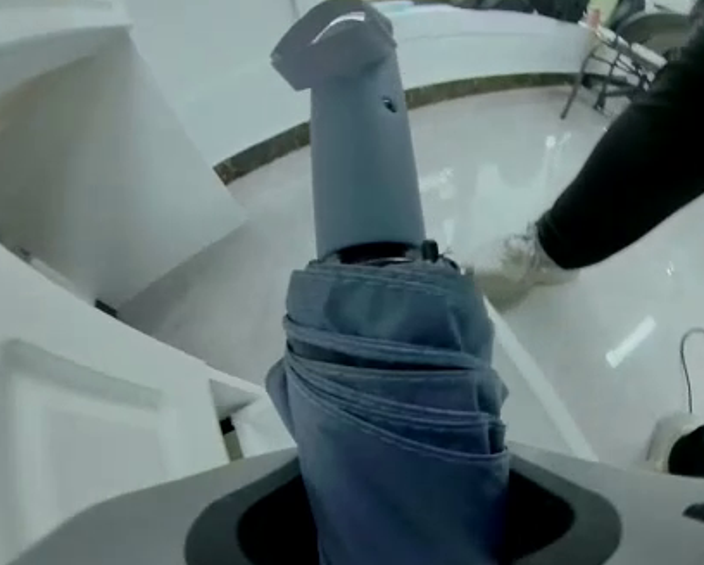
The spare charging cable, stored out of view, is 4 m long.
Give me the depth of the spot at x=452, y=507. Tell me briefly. 48 mm from the camera.
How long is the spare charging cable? 4 m
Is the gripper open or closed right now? No gripper fingers are clearly visible, so I can't tell whether it's open or closed.
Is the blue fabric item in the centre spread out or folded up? It's folded up.
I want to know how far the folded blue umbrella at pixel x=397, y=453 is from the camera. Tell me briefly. 51 mm, roughly.
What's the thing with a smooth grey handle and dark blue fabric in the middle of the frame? A compact umbrella
